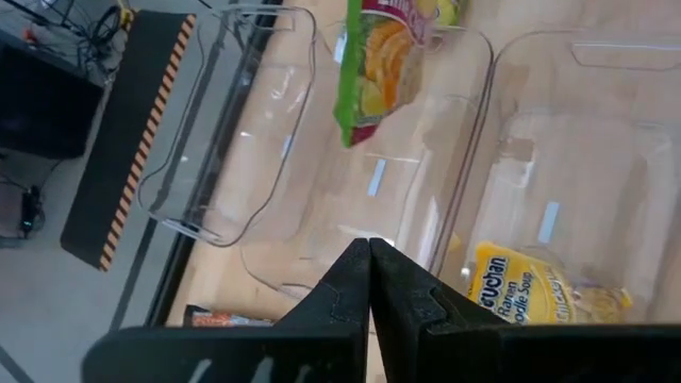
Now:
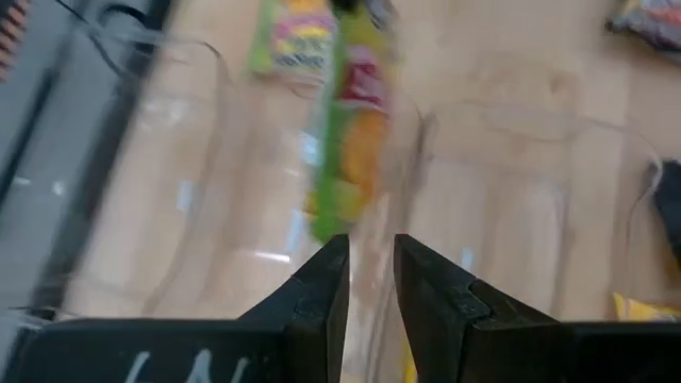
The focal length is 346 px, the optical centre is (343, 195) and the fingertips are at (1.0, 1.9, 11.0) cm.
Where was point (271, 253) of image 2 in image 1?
[355, 199]
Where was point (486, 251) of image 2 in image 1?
[580, 209]
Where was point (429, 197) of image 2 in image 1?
[514, 149]
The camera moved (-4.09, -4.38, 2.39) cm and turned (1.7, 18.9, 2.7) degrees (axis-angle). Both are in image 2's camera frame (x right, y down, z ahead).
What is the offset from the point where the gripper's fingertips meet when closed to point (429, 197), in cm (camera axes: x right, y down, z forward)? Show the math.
Same point in image 1: (514, 149)
Lens distortion: small
Corrected for the turn = (514, 149) rotated by (-1.7, -18.9, -2.7) degrees = (386, 159)
Shift in x = 386 - 429 = -43 px
Pixels from centre = 386 - 343 = 43 px
Depth = (focal length * move right - pixels from centre * move ahead) / shift = (346 * (-4.09) - 43 * 2.39) / (-43) = (-1415.14 - 102.77) / (-43) = -1517.91 / (-43) = 35.3 cm
Right of the camera = (x - centre x) * depth / focal length = (429 - 343) * 35.3 / 346 = 8.8 cm
Down from the camera = (y - centre y) * depth / focal length = (197 - 195) * 35.3 / 346 = 0.2 cm
Offset = (right, down, depth) - fingertips = (8.8, 0.2, 35.3) - (1.0, 1.9, 11.0) = (7.8, -1.7, 24.3) cm
Between the fingers? no
